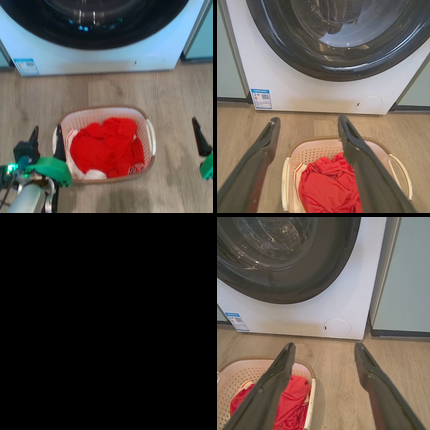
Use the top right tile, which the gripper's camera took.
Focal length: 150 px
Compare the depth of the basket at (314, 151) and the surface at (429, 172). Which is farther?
The surface at (429, 172), it's more distant.
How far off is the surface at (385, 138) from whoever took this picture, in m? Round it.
Maybe 0.65 m.
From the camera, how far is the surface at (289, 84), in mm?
I'd say 517 mm.
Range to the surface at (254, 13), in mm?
Around 318 mm.
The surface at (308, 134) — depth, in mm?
Roughly 601 mm from the viewpoint.
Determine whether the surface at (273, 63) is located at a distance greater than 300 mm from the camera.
Yep
